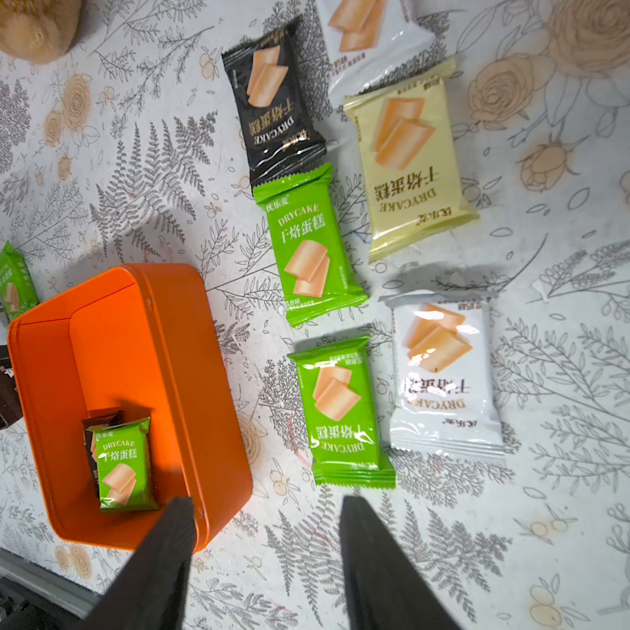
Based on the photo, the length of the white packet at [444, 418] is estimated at 8.0 cm.
